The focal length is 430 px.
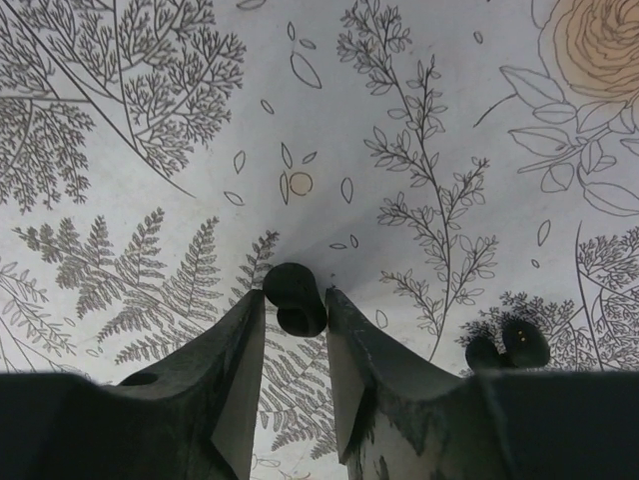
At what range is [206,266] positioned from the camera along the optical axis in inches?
5.78

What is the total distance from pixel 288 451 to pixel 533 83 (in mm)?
176

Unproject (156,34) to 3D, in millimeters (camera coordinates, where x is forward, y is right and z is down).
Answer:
(111, -43, -54)

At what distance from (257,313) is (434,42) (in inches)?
3.35

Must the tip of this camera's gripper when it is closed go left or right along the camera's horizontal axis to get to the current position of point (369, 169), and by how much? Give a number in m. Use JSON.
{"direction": "right", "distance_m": 0.023}

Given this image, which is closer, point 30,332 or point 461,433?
point 461,433

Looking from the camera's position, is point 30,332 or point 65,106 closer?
point 65,106

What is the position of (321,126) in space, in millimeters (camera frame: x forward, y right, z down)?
(122, 1, -32)

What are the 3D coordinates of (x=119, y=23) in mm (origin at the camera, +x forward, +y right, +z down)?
(110, -52, -56)

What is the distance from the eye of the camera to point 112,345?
0.167m

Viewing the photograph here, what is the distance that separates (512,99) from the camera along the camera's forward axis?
0.386ft

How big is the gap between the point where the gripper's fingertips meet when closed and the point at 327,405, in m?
0.060

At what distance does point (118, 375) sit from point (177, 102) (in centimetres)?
12.0

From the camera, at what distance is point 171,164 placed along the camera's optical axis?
0.422 feet

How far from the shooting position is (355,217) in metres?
0.136

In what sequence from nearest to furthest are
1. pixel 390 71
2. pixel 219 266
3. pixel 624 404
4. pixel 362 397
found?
pixel 624 404
pixel 362 397
pixel 390 71
pixel 219 266

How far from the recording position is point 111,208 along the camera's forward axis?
0.449 feet

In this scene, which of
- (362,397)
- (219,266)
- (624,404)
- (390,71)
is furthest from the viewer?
(219,266)

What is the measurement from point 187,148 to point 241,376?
2.81 inches

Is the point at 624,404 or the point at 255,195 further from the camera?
the point at 255,195

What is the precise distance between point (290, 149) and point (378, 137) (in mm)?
26

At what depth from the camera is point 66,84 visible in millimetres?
118

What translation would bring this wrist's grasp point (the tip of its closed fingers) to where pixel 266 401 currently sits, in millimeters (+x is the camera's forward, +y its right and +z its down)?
(32, -14, 48)

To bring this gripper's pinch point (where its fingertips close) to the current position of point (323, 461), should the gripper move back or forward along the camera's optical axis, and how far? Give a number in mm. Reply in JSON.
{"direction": "forward", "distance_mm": 51}

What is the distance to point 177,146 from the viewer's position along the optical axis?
4.96 inches

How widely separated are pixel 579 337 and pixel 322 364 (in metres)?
0.093

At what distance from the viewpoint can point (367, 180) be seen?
0.130m
